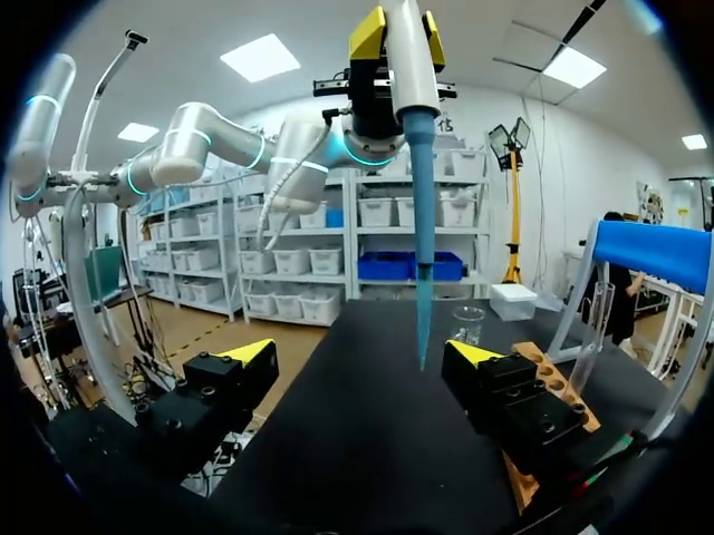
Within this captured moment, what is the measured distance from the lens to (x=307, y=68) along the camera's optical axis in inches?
69.64

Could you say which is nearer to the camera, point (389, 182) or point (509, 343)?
point (509, 343)

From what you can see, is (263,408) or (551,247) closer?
(263,408)

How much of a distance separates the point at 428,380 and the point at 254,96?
10.465ft

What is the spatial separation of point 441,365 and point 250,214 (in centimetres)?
207.0

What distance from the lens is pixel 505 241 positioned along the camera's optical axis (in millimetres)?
2152

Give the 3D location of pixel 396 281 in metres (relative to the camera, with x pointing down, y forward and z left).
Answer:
(0.169, 1.869, -0.278)

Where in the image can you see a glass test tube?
(597,318)

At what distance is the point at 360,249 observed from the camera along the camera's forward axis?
2.314 m

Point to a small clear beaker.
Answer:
(469, 323)

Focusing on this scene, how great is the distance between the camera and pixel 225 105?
7.170 feet

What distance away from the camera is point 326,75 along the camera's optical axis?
1.931m

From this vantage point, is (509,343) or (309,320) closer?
(509,343)

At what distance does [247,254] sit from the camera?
2098 mm

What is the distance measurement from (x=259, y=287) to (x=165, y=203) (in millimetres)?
1914

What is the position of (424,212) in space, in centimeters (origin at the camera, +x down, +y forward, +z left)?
(-2.4, 11.4, -3.1)

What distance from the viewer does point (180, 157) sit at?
0.341 metres

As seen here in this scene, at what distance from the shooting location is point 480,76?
170.0 cm

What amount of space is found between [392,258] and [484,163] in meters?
1.232
